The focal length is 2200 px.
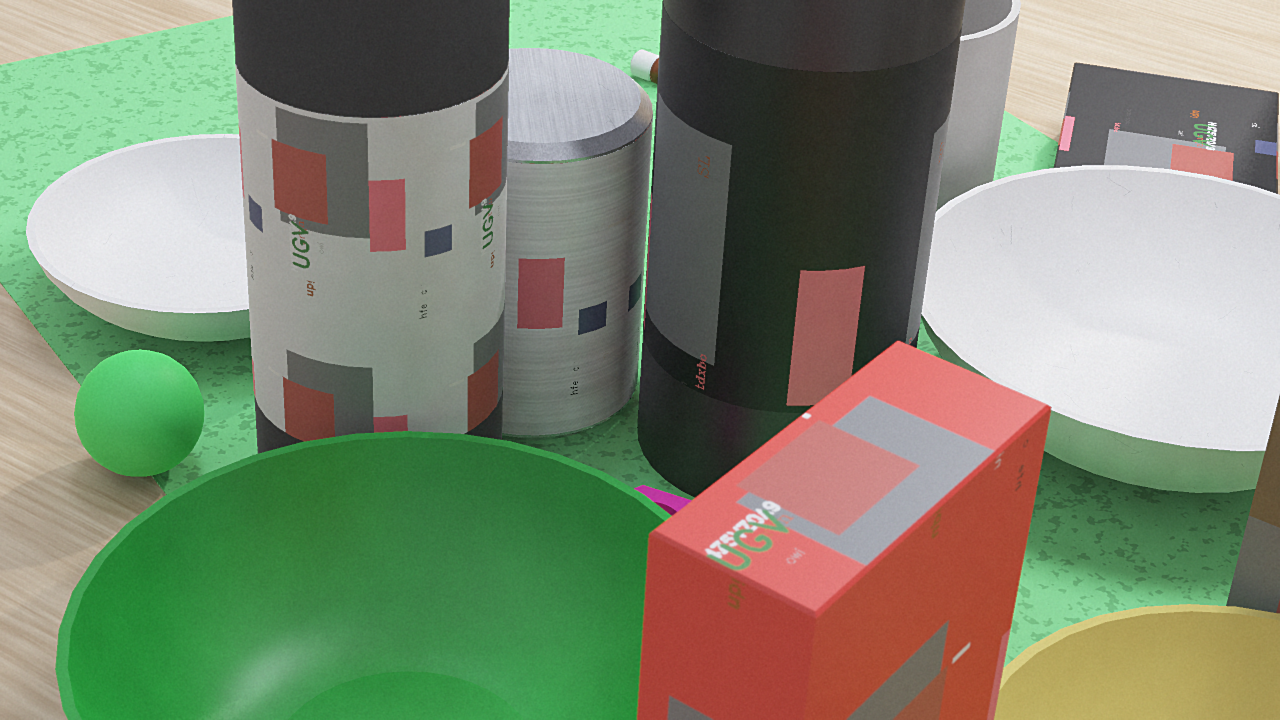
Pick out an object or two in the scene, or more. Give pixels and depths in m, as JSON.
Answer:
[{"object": "ball", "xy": [139, 413], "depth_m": 0.671}]

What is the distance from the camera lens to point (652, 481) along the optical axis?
2.320 ft

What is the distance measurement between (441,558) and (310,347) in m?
0.07

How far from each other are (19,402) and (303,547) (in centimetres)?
15.3

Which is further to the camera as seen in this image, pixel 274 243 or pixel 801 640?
pixel 274 243

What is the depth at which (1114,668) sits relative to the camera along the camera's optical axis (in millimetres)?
603

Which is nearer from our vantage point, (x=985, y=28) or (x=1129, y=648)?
(x=1129, y=648)

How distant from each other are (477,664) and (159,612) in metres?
0.09

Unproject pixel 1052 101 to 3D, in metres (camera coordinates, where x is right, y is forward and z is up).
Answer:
(0.179, 0.954, 0.112)

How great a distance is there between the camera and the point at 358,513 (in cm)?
63.4

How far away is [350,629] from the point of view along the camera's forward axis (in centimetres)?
62.6

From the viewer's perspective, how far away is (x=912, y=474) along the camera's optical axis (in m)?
0.43

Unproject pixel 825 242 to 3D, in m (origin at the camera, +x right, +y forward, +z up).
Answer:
(0.054, 0.640, 0.034)

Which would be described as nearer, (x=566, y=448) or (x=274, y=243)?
(x=274, y=243)

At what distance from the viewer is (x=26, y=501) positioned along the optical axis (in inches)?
26.92

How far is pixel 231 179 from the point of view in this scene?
82.4 centimetres

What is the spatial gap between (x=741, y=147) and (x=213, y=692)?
0.693ft

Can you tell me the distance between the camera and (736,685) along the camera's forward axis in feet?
1.37
